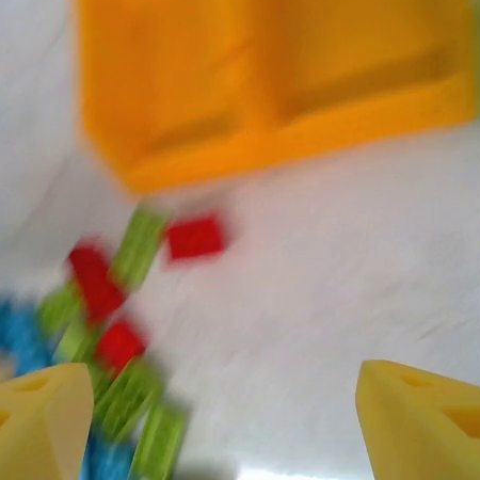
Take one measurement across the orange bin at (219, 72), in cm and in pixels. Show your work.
Real size ≈ 24.7 cm
Edges: (80, 80), (478, 80)
Apparent size = 478 - 80 = 398 px
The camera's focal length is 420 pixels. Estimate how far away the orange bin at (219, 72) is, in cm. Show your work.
Distance from the camera = focal length · real size / apparent size = 420 · 24.7 / 398 = 26.1 cm
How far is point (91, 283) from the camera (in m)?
0.353
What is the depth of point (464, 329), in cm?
24.7
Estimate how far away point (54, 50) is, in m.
0.423
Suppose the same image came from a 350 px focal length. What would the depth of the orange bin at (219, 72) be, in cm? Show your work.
Distance from the camera = focal length · real size / apparent size = 350 · 24.7 / 398 = 21.7 cm
